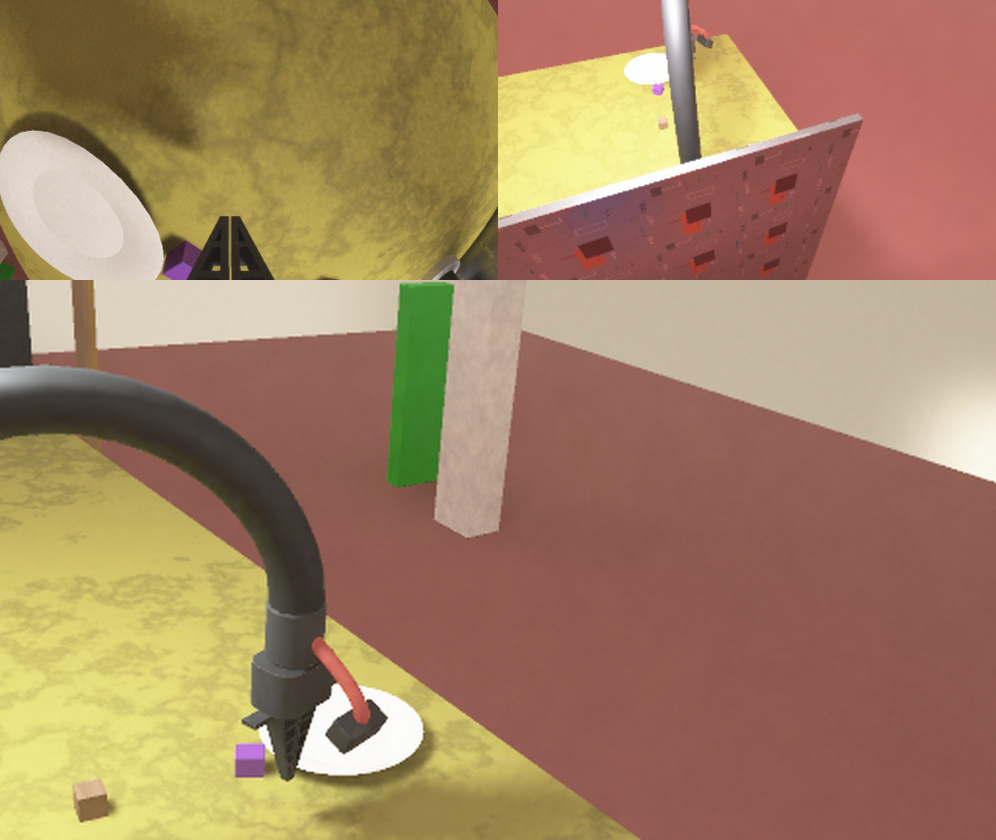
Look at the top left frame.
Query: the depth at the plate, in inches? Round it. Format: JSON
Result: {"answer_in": 6}
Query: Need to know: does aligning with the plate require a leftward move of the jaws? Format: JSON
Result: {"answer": true}
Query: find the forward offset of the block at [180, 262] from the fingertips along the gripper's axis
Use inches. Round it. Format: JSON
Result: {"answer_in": 1}
